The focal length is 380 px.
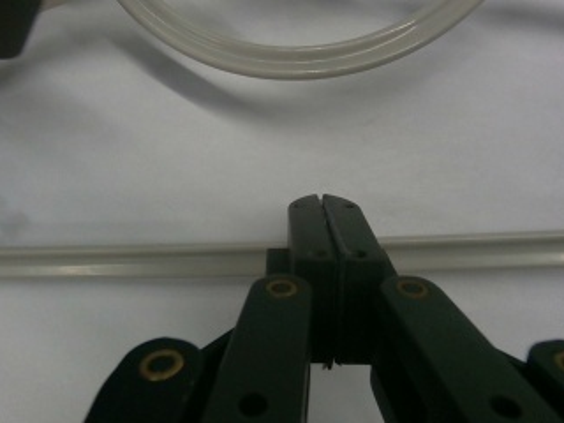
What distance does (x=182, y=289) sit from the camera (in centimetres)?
12.4

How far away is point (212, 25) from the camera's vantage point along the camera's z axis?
0.139 metres

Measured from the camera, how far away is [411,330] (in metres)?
0.060

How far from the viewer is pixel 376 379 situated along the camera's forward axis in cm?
7.4

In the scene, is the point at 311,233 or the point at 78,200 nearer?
the point at 311,233

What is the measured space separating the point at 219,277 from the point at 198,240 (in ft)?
0.057

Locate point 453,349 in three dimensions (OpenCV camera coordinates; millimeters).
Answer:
(25, 20, 55)

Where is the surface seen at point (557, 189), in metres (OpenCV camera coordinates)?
(0.090, -0.007, 0.123)

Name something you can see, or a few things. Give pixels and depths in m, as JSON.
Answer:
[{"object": "bar", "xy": [90, 263], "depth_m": 0.114}]

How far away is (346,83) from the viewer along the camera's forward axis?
5.23 inches

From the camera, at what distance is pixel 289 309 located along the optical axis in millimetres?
65

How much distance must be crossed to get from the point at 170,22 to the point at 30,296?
0.337 feet

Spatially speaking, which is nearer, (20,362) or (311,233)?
(311,233)

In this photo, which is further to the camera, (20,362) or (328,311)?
(20,362)

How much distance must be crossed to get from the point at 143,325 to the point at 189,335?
1.6cm

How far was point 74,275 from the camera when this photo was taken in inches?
4.94

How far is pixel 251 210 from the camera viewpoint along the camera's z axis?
130mm

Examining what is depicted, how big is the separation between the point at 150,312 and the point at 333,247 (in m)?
0.077
